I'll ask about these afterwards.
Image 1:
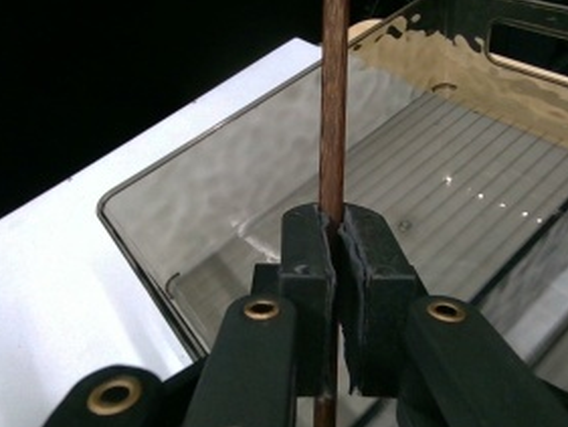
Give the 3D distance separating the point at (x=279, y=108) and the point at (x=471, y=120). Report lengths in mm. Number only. 140
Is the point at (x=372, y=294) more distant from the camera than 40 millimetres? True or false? true
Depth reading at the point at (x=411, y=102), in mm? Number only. 325
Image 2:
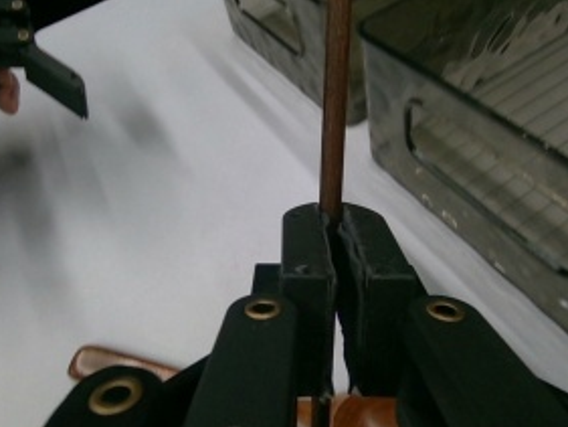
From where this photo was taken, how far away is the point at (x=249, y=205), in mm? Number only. 232
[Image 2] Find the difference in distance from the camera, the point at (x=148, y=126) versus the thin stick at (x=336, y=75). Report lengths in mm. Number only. 203
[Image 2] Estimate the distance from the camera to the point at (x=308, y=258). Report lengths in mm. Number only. 77
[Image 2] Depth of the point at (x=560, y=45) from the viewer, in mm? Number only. 254
